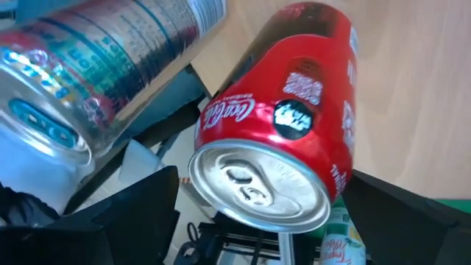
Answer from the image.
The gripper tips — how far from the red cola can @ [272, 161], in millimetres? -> 31 mm
